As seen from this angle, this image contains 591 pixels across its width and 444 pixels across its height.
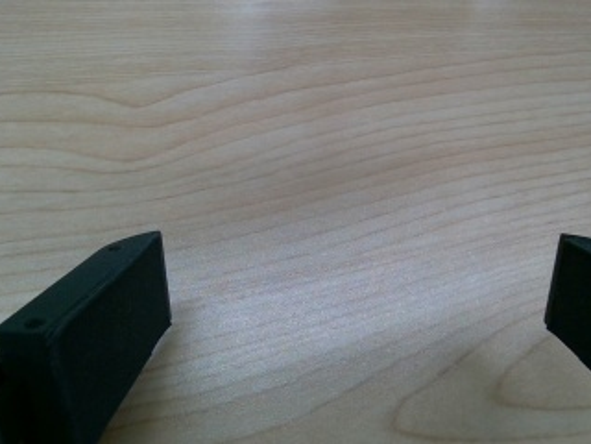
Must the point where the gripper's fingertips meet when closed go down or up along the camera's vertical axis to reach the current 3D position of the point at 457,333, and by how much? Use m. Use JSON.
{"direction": "down", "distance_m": 0.023}

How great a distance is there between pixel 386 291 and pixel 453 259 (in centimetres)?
2.4

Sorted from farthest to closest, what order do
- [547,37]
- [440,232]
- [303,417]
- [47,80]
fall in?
[547,37] → [47,80] → [440,232] → [303,417]

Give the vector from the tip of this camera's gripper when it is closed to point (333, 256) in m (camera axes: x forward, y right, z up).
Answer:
(0.004, -0.005, -0.002)

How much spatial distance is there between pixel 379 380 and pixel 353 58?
12.7cm

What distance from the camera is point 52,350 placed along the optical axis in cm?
5.6

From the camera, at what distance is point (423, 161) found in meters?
0.138

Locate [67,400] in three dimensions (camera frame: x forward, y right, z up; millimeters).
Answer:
(59, -32, -25)

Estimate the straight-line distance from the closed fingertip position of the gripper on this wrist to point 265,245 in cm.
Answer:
2.6

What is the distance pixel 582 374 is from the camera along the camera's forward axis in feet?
0.331

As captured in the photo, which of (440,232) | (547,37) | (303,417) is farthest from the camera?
(547,37)

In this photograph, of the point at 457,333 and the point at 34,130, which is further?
the point at 34,130

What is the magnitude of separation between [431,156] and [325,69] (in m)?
0.057

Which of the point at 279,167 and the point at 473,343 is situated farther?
the point at 279,167

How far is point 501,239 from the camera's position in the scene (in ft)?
0.402

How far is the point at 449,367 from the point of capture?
0.101 m

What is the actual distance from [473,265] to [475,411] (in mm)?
41

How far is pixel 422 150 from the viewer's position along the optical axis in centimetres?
14.1

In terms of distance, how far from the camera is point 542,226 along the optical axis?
0.126 metres

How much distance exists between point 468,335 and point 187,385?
73mm

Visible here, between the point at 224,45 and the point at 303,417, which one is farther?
the point at 224,45

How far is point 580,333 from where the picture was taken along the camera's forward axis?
78 mm

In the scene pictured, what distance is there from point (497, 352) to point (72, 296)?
0.100m

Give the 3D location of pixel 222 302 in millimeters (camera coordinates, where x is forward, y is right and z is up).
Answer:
(108, -19, -21)

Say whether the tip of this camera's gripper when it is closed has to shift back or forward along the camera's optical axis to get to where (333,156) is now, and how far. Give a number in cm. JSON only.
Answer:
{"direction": "forward", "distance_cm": 2.4}

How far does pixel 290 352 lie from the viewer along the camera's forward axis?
0.333 ft

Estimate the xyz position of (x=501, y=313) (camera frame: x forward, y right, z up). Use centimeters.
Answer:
(10.9, 5.8, -2.6)
